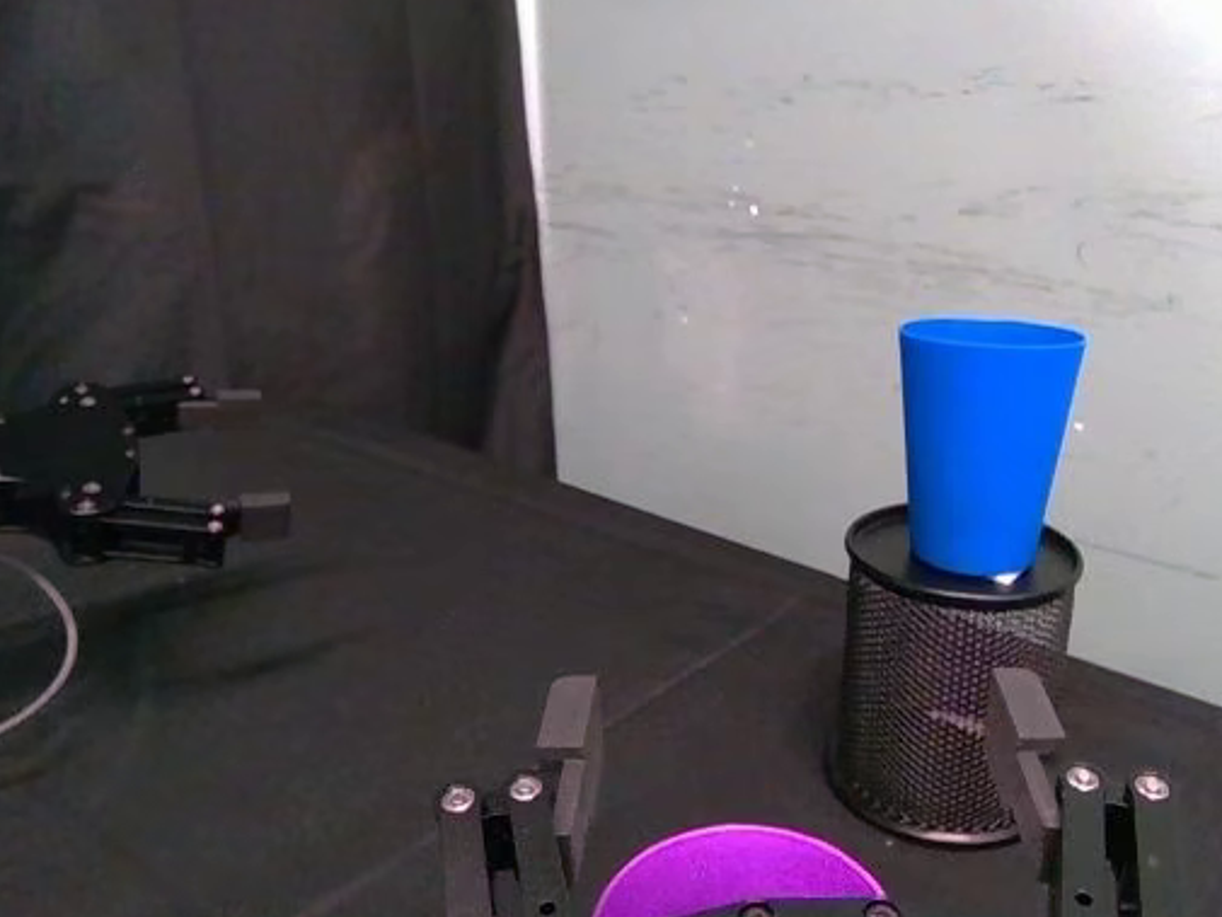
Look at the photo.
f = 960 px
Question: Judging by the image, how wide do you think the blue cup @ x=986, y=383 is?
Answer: 51 mm

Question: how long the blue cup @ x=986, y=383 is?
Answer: 94 mm

